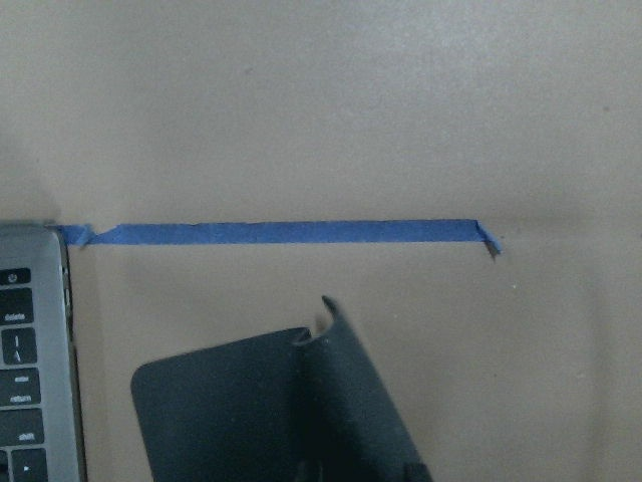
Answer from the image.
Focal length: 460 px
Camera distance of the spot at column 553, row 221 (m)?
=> Roughly 0.203 m.
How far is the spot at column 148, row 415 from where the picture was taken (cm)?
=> Estimated at 21.7 cm.
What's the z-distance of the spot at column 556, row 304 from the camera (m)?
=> 0.203 m from the camera.
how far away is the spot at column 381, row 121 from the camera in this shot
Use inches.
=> I'd say 8.2 in.
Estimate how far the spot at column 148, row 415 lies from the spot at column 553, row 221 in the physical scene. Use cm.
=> About 20.4 cm, straight-line.
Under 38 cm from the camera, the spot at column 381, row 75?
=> yes
